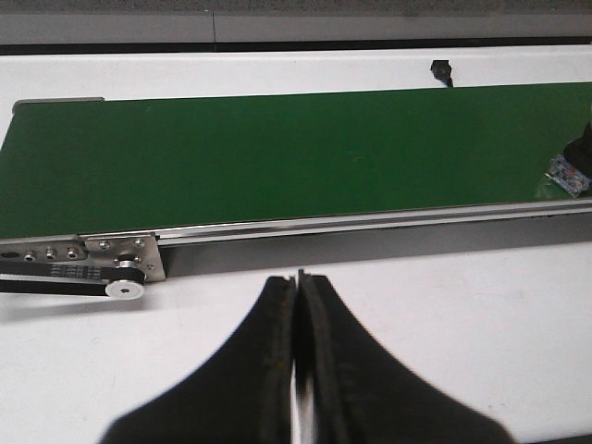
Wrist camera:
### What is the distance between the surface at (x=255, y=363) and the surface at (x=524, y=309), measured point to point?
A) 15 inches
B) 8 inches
A) 15 inches

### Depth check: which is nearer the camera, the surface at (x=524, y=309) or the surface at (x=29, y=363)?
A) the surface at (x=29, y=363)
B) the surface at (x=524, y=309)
A) the surface at (x=29, y=363)

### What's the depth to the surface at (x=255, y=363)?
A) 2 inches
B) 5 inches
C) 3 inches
C) 3 inches

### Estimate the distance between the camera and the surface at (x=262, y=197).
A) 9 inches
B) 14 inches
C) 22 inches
B) 14 inches

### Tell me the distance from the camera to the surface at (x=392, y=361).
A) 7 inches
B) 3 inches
B) 3 inches

